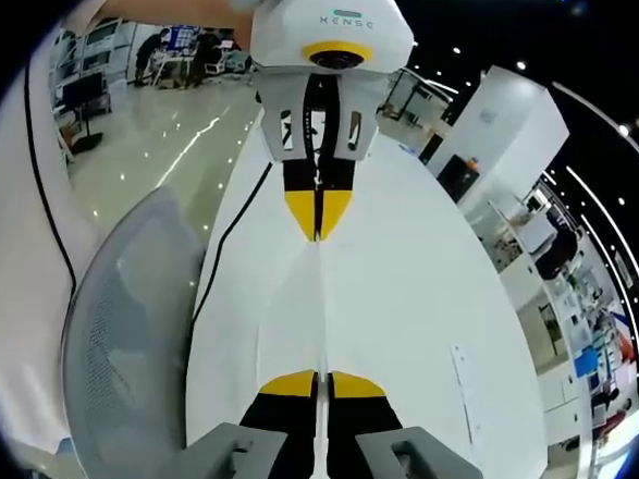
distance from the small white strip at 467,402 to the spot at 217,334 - 577 mm
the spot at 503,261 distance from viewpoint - 2303 mm
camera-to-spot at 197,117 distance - 3012 mm
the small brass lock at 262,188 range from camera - no small brass lock visible
